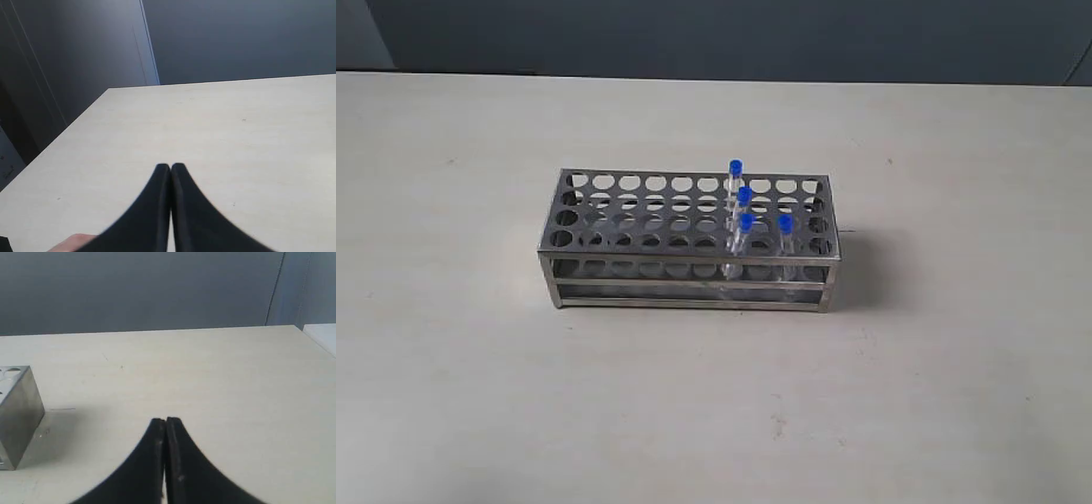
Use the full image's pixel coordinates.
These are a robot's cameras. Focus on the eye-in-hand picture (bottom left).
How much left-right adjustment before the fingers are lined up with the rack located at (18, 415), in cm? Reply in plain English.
The horizontal offset in the image from the tool tip to the rack located at (18, 415) is 18.8 cm to the left.
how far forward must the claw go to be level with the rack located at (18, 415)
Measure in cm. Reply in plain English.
For the fingertips to be even with the rack located at (18, 415), the arm must advance 19.3 cm.
